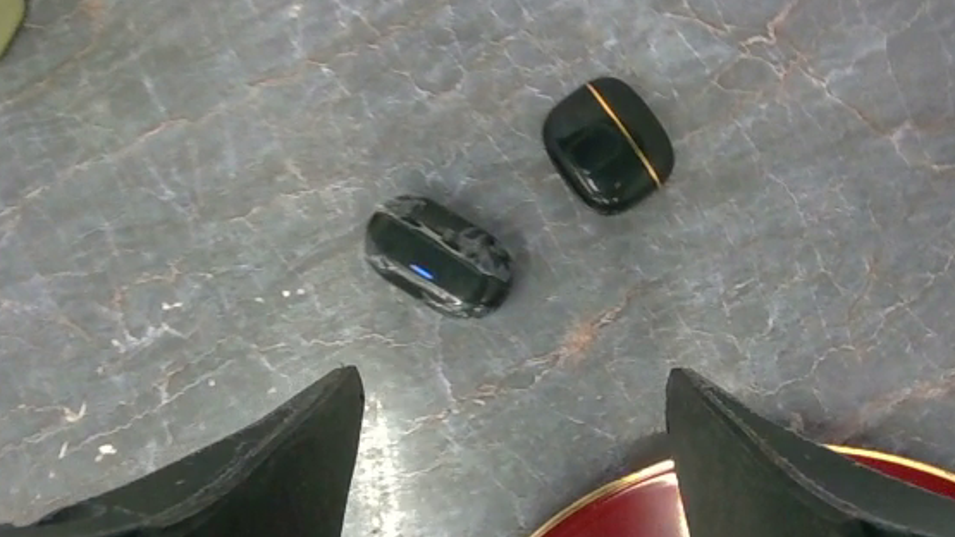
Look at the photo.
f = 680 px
Question: So how long's the charging case at (x=439, y=259)? Measure in mm.
Answer: I'd put the charging case at (x=439, y=259) at 65mm.

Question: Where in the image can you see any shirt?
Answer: I can't spot any shirt.

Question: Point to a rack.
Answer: I don't see a rack.

